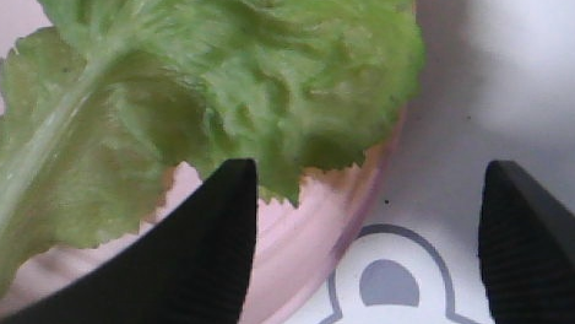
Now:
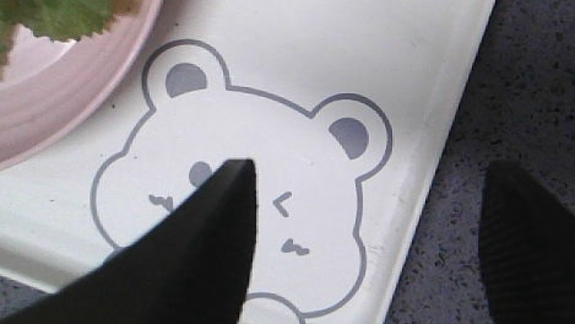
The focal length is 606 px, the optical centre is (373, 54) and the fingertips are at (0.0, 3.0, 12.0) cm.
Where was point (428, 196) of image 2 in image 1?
out of view
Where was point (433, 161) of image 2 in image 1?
out of view
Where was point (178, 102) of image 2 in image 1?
[374, 314]
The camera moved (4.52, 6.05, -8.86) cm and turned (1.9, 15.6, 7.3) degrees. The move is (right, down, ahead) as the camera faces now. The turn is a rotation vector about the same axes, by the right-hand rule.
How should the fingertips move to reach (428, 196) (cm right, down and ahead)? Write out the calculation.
Match in image 1: out of view, so can't triangulate
Depth ≈ 24.7 cm
Right of the camera = (x − centre x) × depth ÷ focal length = (428 − 373) × 24.7 ÷ 606 = 2.2 cm
Down from the camera = (y − centre y) × depth ÷ focal length = (196 − 54) × 24.7 ÷ 606 = 5.8 cm
Offset = (right, down, depth) − fingertips = (2.2, 5.8, 24.7) − (0.0, 3.0, 12.0) = (2.2, 2.8, 12.7) cm
If I closed now, would that point be between the fingertips? no
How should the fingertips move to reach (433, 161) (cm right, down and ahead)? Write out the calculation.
Match in image 1: out of view, so can't triangulate
Depth ≈ 24.3 cm
Right of the camera = (x − centre x) × depth ÷ focal length = (433 − 373) × 24.3 ÷ 606 = 2.4 cm
Down from the camera = (y − centre y) × depth ÷ focal length = (161 − 54) × 24.3 ÷ 606 = 4.3 cm
Offset = (right, down, depth) − fingertips = (2.4, 4.3, 24.3) − (0.0, 3.0, 12.0) = (2.4, 1.3, 12.3) cm
If I closed now, would that point be between the fingertips? no
